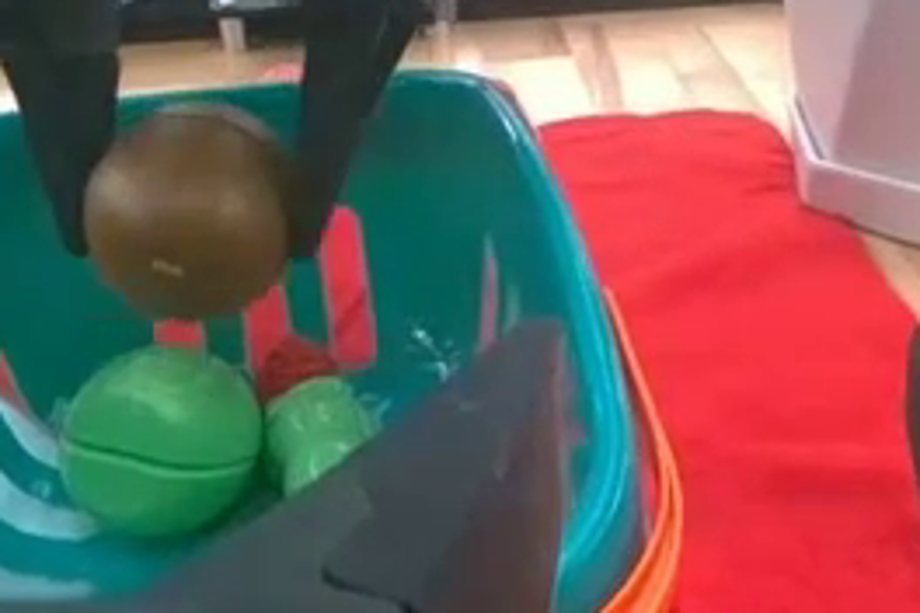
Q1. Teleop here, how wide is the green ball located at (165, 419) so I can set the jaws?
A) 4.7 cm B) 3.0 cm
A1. A

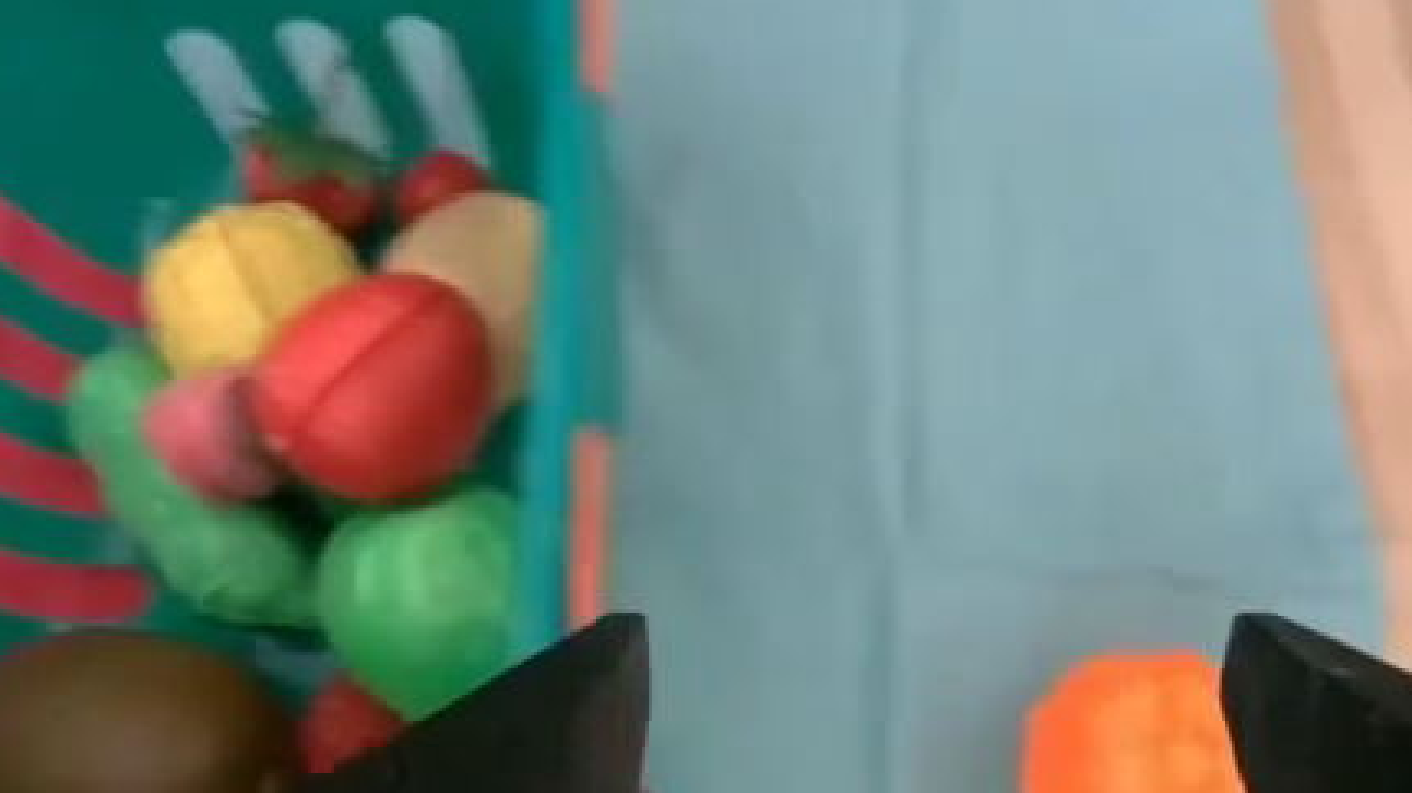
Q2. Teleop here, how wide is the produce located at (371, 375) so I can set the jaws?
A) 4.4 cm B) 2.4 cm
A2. A

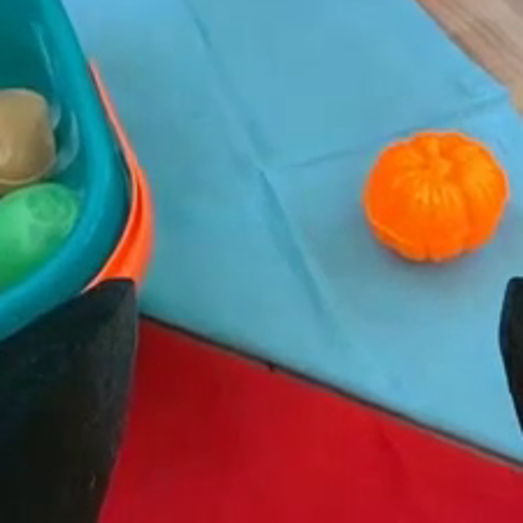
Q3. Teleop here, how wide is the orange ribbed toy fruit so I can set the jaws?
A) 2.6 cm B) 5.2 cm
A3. B

